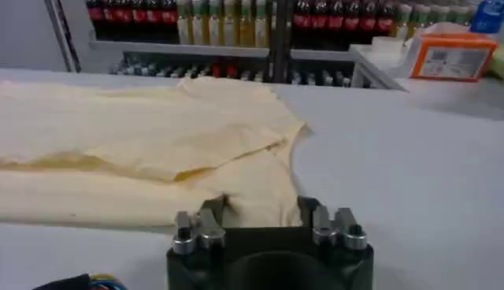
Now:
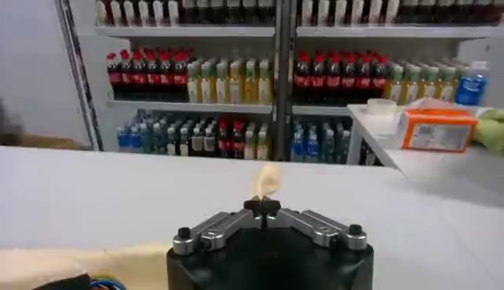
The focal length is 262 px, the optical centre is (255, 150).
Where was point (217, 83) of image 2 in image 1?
[210, 22]
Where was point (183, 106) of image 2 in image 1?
[173, 48]
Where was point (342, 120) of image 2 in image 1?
[341, 69]
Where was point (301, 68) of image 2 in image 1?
[301, 7]
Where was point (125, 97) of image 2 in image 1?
[109, 37]
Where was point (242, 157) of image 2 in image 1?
hidden
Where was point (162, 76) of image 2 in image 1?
[149, 13]
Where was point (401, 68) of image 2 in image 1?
[409, 8]
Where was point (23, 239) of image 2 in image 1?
out of view
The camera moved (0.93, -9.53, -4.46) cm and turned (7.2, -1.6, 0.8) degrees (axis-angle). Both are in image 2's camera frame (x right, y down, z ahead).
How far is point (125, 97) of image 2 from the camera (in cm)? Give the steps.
In image 1: (109, 37)
Lens distortion: small
Corrected for the turn = (109, 37) rotated by (-7.2, 1.6, -0.8) degrees = (123, 77)
Shift in y = 77 - 97 = -20 px
Pixels from centre = 77 - 150 = -73 px
Depth = (focal length * move down - pixels from centre * move ahead) / shift = (262 * (-9.53) - (-73) * (-4.46)) / (-20) = (-2496.86 - 325.58) / (-20) = -2822.44 / (-20) = 141.1 cm
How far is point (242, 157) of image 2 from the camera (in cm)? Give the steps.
In image 1: hidden, so can't triangulate
Estimated depth ~ 142.4 cm
